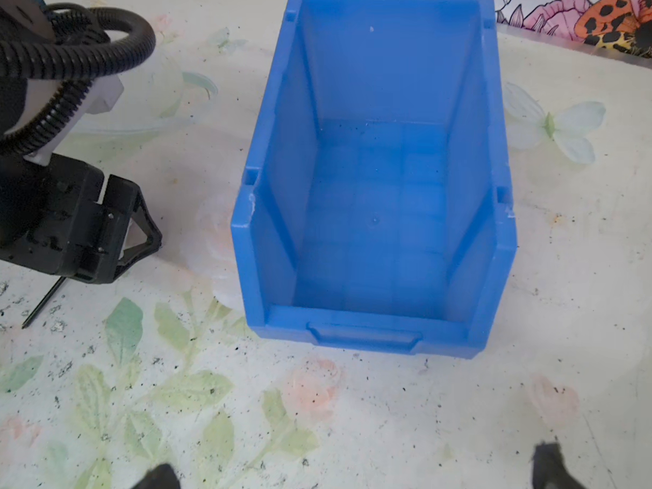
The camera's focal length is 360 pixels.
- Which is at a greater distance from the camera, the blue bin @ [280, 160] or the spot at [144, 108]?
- The spot at [144, 108].
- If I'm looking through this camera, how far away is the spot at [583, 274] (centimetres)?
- 28.3 cm.
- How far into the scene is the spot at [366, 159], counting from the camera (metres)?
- 0.355 m.
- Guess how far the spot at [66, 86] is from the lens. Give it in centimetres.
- 18.4 cm.
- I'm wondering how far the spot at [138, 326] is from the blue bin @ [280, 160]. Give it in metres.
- 0.177 m.
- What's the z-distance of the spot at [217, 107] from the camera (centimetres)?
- 40.8 cm.
